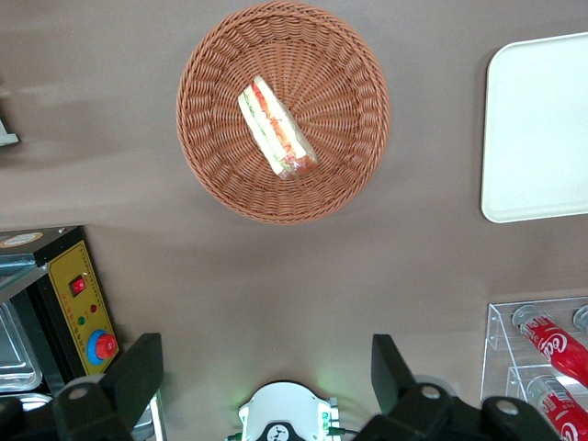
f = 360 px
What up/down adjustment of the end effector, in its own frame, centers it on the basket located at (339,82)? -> The up/down offset of the basket located at (339,82) from the tool axis, in the gripper frame, is 196 millimeters up.
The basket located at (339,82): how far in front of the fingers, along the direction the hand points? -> I'd say 382 millimeters.
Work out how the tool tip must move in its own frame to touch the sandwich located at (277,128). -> Shift 10 millimeters left, 125 millimeters up and 312 millimeters forward.
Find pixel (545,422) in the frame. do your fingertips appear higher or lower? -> In the frame, the fingertips appear higher than pixel (545,422).
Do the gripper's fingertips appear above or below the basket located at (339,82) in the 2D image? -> The gripper's fingertips appear below the basket located at (339,82) in the 2D image.
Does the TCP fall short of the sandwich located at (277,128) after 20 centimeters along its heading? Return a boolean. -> True
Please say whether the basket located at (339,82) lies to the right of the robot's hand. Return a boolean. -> True
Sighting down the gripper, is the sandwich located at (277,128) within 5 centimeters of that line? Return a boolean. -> False
